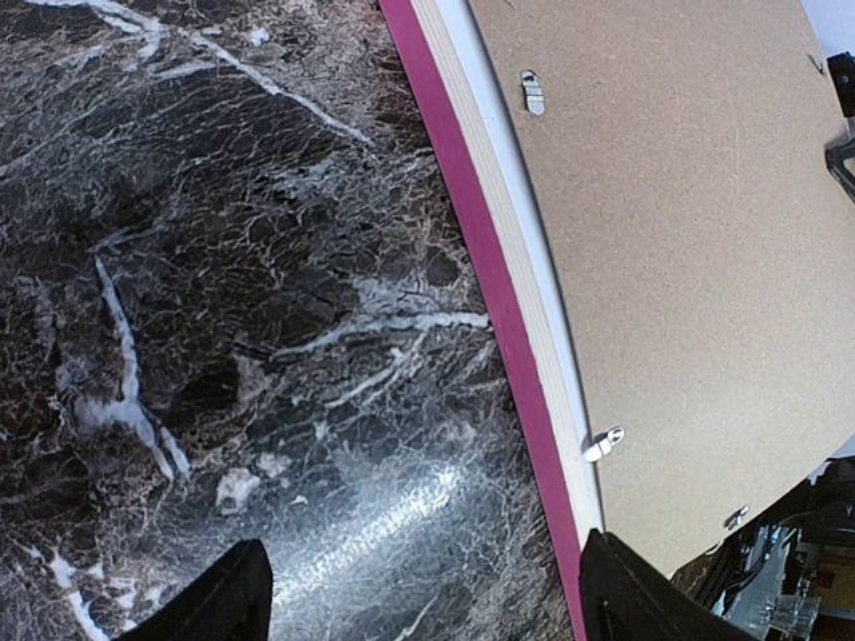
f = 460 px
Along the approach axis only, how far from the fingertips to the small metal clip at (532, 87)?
147mm
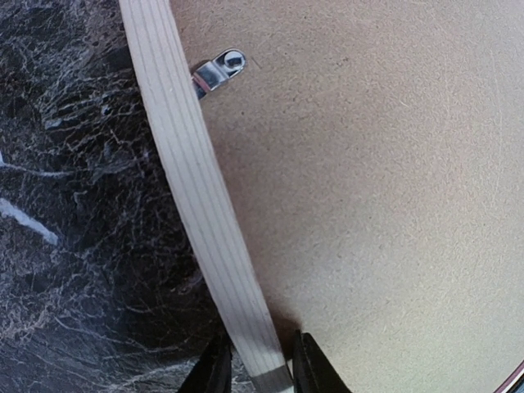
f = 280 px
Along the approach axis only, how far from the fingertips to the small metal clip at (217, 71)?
31mm
